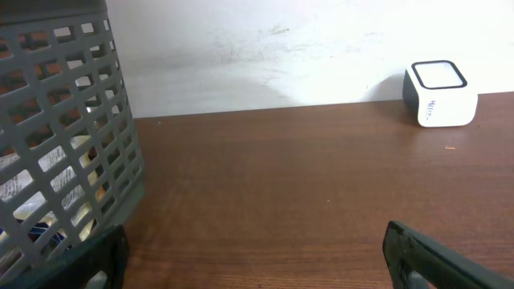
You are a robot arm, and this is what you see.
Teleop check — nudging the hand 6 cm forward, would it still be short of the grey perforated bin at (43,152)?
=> Yes
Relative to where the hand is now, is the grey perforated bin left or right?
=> Looks like left.
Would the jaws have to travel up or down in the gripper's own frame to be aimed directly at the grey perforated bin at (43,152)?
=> The gripper should go down.
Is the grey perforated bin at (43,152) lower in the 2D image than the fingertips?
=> No.
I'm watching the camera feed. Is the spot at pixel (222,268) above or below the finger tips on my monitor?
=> In the photo, the spot at pixel (222,268) is below the finger tips.
